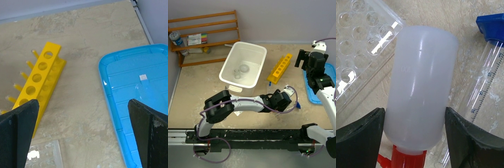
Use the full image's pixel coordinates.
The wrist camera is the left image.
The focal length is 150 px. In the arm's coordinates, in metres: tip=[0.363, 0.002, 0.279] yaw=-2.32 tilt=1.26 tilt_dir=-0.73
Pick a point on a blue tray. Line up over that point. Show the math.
Blue tray: at (157, 91)
Where the gripper would land: (88, 127)
Offset right in the image ≈ 0.194 m
Offset up in the image ≈ 0.097 m
Image right, in the arm's axes = (cos(yaw), sin(yaw)) = (cos(-2.32), sin(-2.32)) = (-0.681, -0.732)
Image up, in the arm's axes = (-sin(yaw), cos(yaw)) = (0.732, -0.681)
Move = offset right × image right + offset up × image up = 0.194 × (-0.681, -0.732) + 0.097 × (0.732, -0.681) = (-0.061, -0.208) m
Target = tip + move = (0.363, 0.002) + (-0.061, -0.208) = (0.302, -0.206) m
Length of the move = √((-0.061)² + (-0.208)²) = 0.217 m
Lined up to begin with (within 0.02 m)? 0.217 ≥ 0.02, so no
